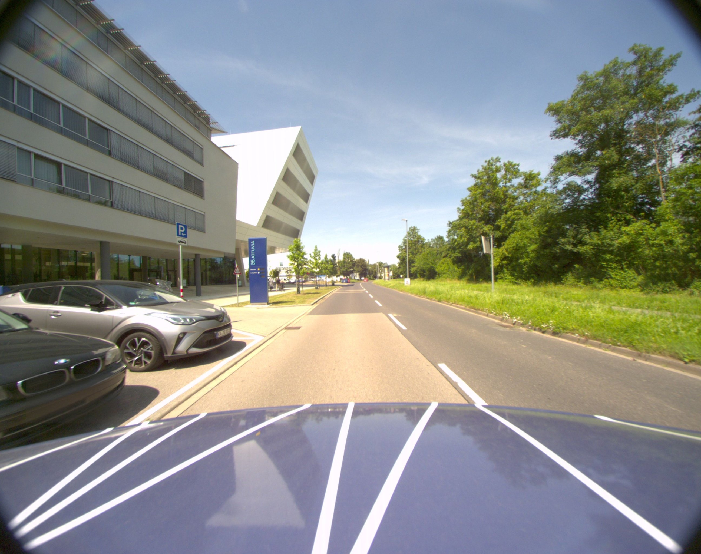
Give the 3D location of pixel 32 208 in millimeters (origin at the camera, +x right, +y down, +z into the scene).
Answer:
(-15582, -3466, 11994)

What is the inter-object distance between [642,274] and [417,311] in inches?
619

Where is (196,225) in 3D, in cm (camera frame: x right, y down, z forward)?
(-1455, -511, 2306)

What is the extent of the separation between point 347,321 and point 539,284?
2312 centimetres

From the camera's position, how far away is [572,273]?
20.8 metres

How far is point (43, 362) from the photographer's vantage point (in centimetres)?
253

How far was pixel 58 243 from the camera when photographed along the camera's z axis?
15.5 metres

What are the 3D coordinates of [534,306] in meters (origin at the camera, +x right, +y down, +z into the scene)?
(6.31, 0.94, 8.49)

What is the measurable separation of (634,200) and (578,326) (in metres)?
20.9

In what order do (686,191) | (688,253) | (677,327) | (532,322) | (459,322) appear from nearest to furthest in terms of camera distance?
(677,327) < (532,322) < (459,322) < (686,191) < (688,253)

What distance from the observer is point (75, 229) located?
1401cm

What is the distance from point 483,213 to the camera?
3488cm

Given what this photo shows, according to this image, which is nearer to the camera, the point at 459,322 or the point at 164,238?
the point at 459,322

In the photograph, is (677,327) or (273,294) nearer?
(677,327)

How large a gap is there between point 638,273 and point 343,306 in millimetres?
20058

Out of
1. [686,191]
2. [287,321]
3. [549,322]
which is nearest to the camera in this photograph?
[549,322]

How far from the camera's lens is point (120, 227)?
52.8 feet

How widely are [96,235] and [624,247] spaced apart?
1360 inches

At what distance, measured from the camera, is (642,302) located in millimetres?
10335

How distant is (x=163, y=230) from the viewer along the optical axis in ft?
63.7

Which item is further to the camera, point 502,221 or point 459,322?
point 502,221

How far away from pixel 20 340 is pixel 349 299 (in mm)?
16321

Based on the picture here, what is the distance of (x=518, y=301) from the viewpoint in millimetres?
9206
